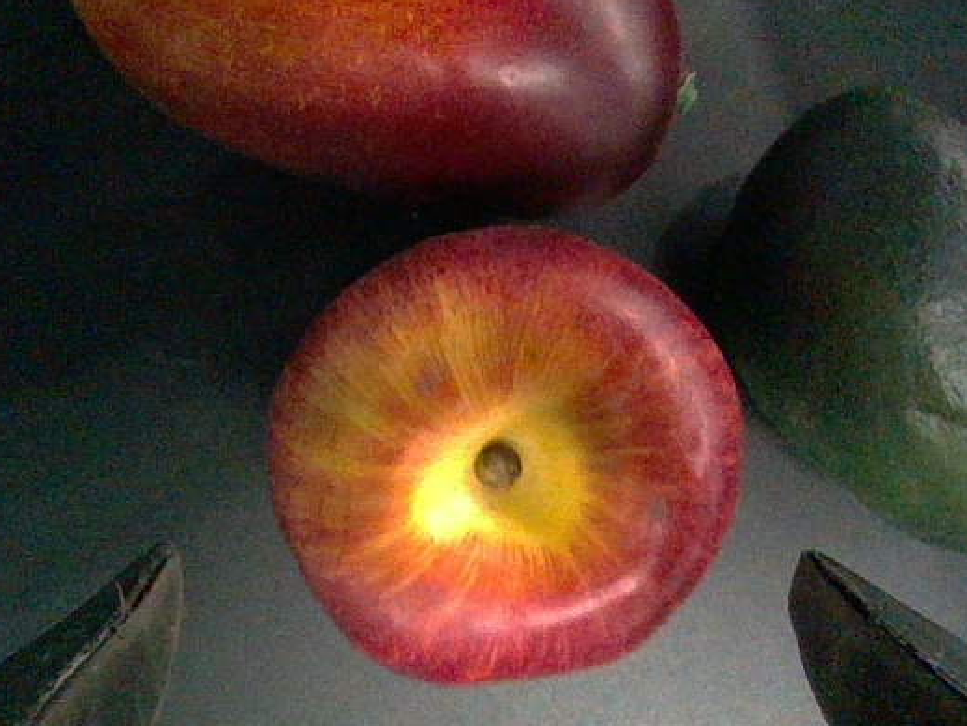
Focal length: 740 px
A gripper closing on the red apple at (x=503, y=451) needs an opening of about 6 centimetres.
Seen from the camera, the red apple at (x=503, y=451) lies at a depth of 10 centimetres.
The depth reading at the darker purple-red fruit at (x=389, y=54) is 10 centimetres.
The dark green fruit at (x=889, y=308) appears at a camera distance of 12 centimetres.
